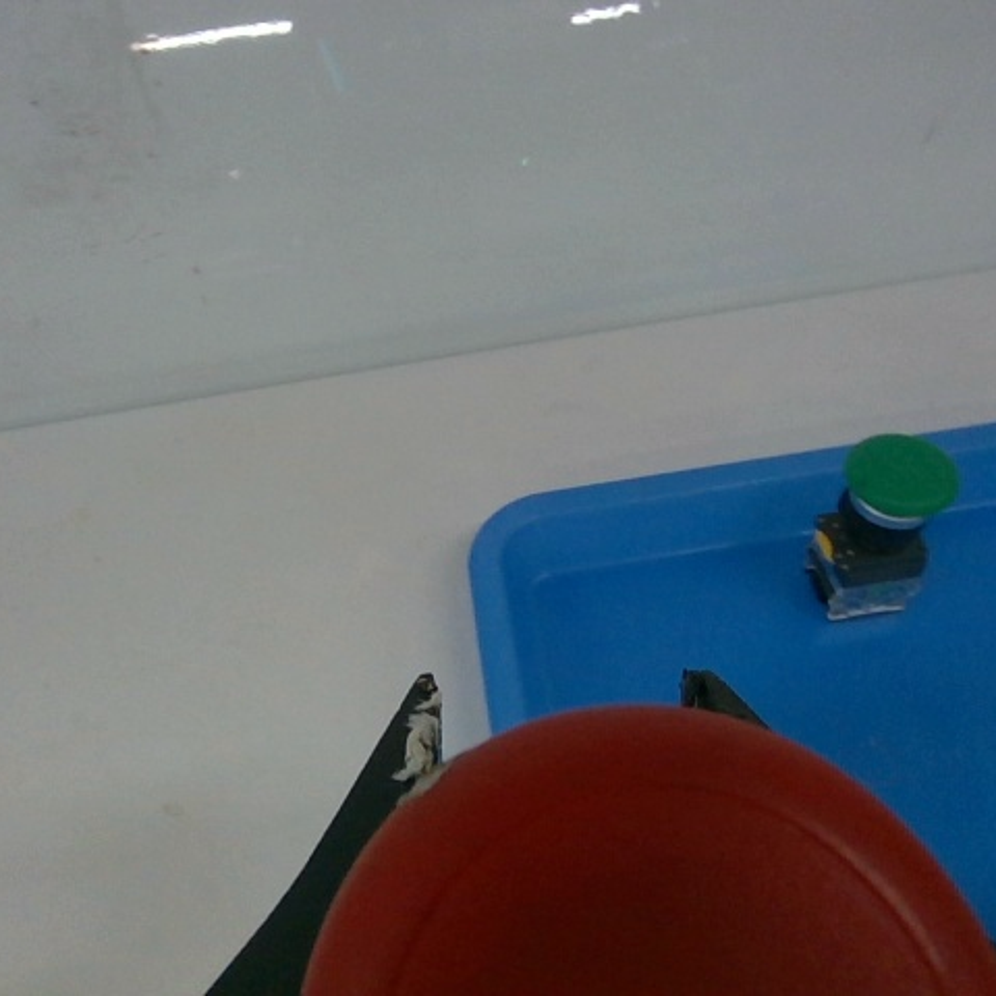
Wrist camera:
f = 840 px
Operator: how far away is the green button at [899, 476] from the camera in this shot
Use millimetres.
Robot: 299 mm.
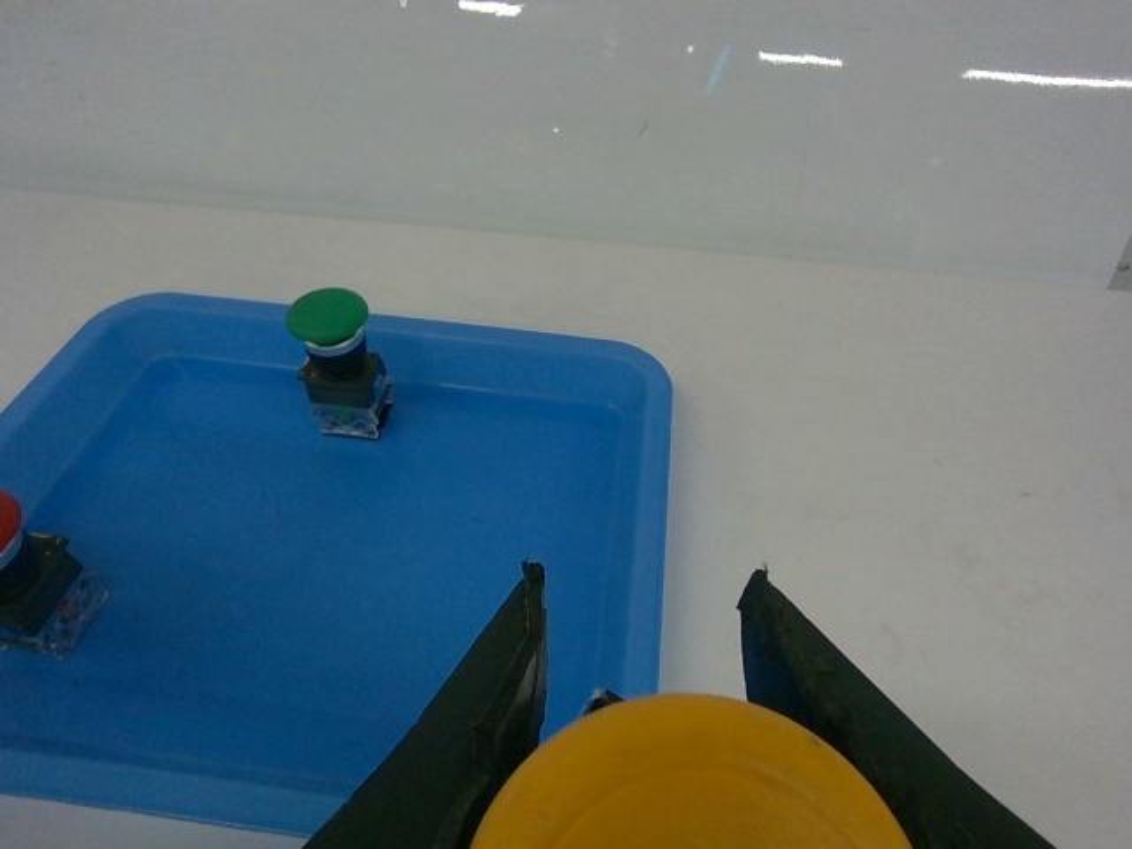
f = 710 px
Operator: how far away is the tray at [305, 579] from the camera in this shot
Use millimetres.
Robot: 328 mm.
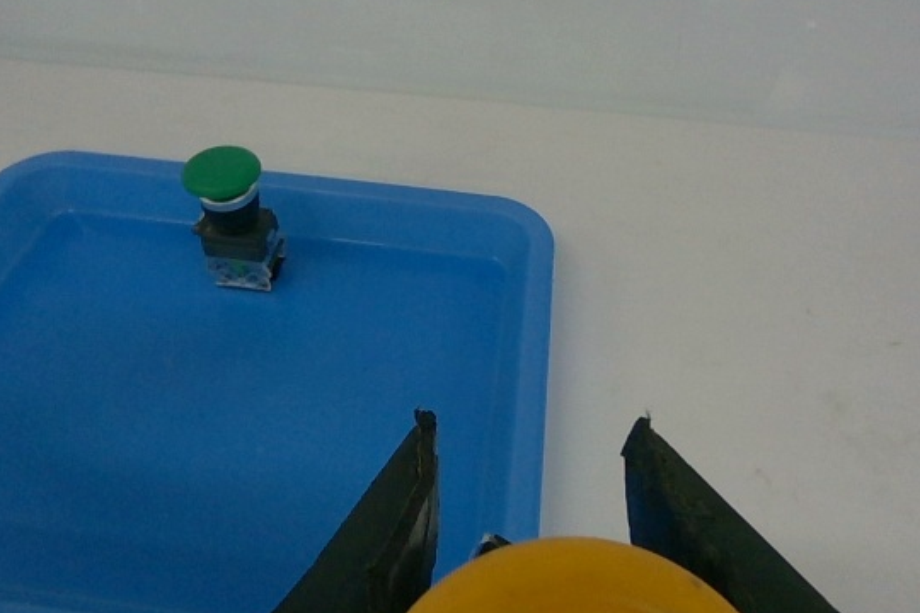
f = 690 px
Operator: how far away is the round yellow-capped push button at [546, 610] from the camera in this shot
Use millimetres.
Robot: 62 mm.
